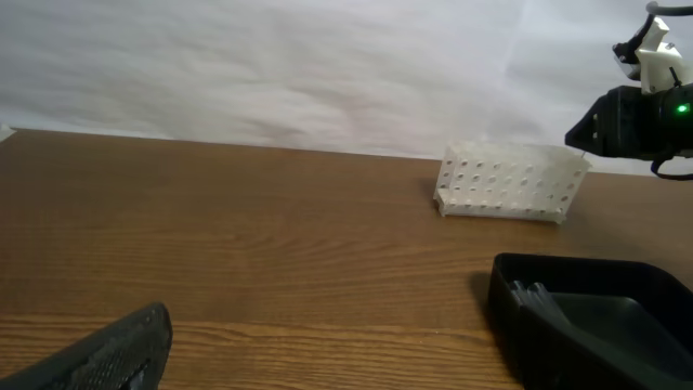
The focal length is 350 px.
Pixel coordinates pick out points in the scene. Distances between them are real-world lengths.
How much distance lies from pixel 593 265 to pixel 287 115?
0.475m

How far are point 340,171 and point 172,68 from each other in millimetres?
315

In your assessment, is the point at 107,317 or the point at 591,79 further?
the point at 591,79

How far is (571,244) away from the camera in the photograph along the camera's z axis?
450mm

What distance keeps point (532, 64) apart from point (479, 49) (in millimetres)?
95

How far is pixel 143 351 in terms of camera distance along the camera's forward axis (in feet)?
0.281

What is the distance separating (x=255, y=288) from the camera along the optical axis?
1.100 ft

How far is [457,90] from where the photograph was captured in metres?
0.584

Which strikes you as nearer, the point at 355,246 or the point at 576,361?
the point at 576,361

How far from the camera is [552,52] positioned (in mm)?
557

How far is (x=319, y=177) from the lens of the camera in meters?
0.548

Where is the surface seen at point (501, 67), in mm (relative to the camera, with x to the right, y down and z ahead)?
(263, -209, 567)

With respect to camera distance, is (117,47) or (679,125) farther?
(117,47)

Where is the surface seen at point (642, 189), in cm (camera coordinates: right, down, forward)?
(54.3, -1.3, 62.3)

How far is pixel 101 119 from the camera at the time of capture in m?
0.599

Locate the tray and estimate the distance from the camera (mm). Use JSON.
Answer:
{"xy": [590, 314], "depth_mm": 340}

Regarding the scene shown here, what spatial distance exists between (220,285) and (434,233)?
0.261 meters

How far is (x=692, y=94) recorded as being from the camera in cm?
31.2
